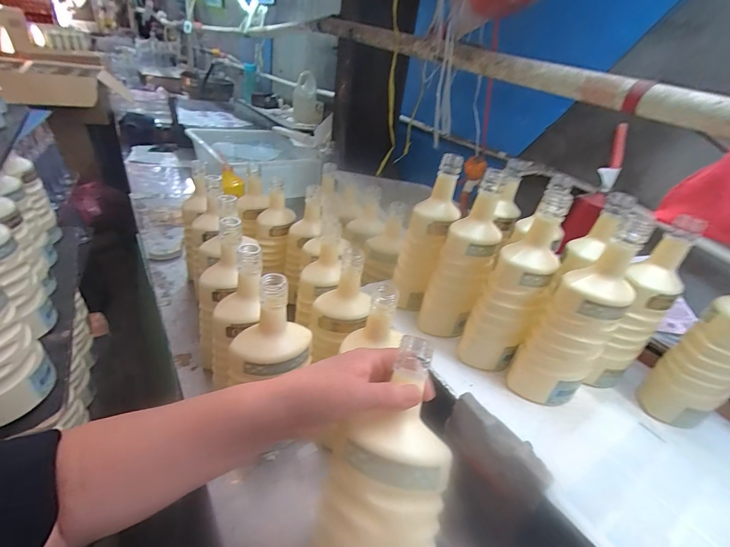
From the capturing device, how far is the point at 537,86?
579 mm

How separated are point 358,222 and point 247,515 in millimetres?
545

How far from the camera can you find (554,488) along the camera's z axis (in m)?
0.360

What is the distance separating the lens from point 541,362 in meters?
0.444

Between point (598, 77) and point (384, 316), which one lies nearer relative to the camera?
point (384, 316)

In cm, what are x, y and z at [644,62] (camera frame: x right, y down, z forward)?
(58.4, -44.2, 72.4)

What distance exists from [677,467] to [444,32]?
777mm

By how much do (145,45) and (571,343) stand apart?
97.87 inches

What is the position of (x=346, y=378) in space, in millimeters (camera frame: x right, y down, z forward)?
(-16, 86, 287)

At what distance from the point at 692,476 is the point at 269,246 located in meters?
0.724

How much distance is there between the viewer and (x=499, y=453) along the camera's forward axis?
0.381 metres

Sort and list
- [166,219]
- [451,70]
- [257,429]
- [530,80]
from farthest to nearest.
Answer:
[166,219], [451,70], [530,80], [257,429]

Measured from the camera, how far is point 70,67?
52.59 inches

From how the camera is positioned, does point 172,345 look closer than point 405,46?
Yes

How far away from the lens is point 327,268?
1.813ft

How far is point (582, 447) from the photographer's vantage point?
1.373ft

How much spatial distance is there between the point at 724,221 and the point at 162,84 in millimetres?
2375

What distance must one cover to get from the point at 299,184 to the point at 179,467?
1094mm

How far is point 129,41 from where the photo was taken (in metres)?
2.065

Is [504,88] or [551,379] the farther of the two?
[504,88]

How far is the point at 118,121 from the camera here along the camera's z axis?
4.386 ft

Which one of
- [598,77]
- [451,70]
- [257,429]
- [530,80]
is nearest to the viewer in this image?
[257,429]

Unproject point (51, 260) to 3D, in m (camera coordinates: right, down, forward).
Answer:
(-0.622, -0.026, 0.689)
